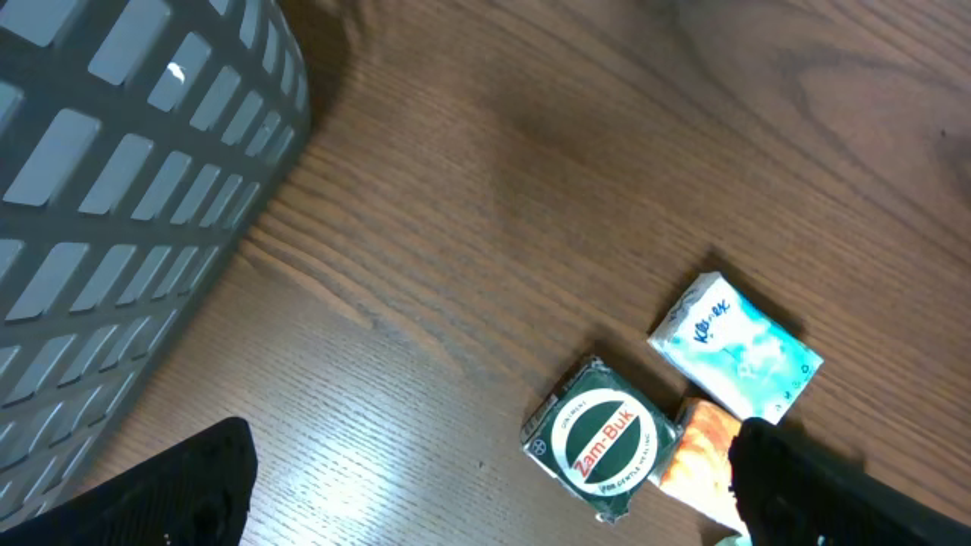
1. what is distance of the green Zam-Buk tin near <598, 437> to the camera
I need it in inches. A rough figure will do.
The camera sees the green Zam-Buk tin near <598, 437> at a depth of 10 in.
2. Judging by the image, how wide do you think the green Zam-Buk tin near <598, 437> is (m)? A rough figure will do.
The green Zam-Buk tin near <598, 437> is roughly 0.07 m across.
